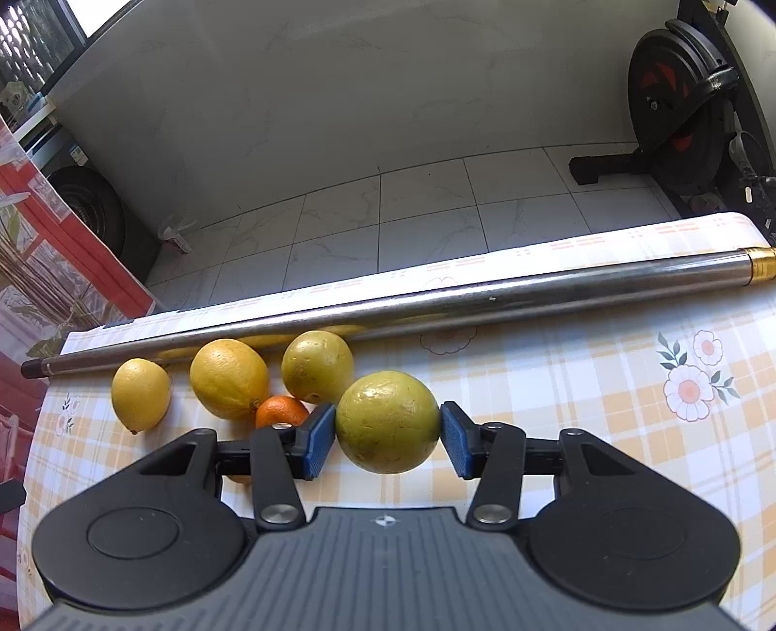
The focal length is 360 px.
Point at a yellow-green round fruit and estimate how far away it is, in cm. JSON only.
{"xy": [389, 421], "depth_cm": 12.3}
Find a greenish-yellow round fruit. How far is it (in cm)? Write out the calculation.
Position in the image: (316, 369)
Edge pixels: (281, 367), (353, 367)
Size in the image = 353 − 281 = 72 px
Physical size ≈ 4.5 cm
Depth = focal length × physical size ÷ size in the image = 360 × 4.5 ÷ 72 = 22.5 cm
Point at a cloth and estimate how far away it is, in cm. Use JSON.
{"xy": [674, 380], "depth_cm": 16.9}
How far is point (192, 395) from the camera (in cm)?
27.3
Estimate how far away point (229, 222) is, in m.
1.361
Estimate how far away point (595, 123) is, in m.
0.954
